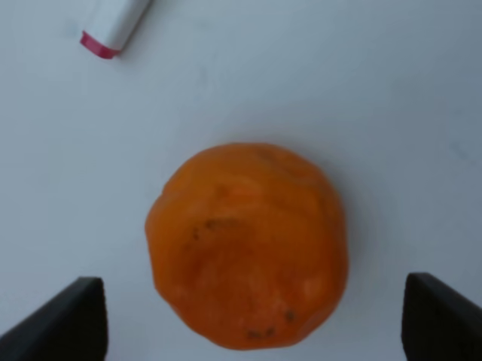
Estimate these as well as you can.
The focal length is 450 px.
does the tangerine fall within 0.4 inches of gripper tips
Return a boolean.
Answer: False
